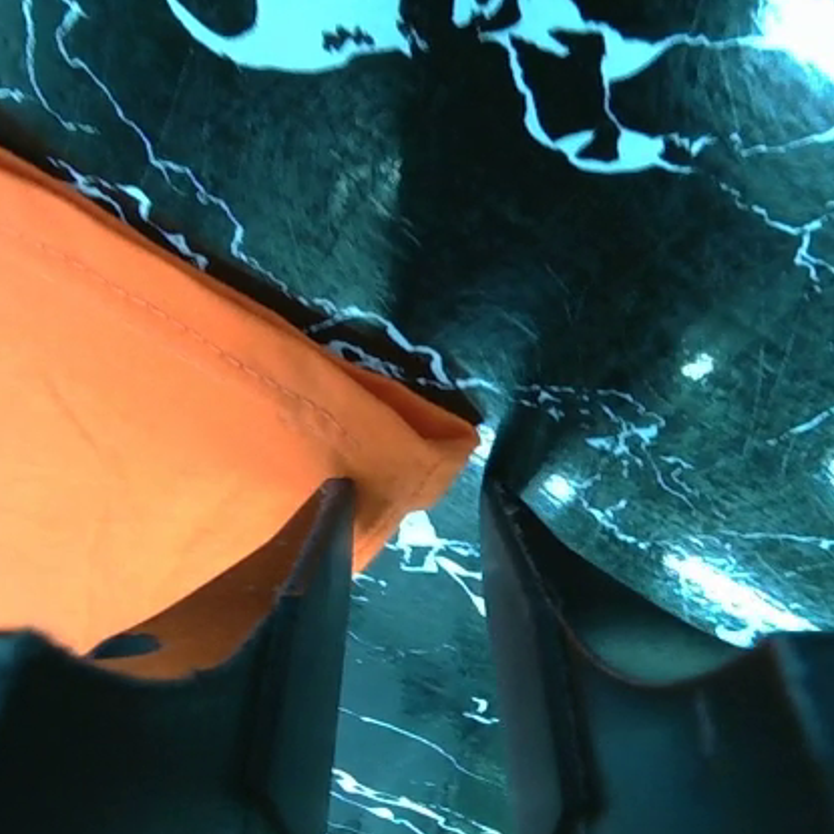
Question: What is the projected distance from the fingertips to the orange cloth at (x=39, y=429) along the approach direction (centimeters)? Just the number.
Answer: 1.9

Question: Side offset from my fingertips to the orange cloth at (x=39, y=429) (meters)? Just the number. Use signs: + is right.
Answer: -0.078

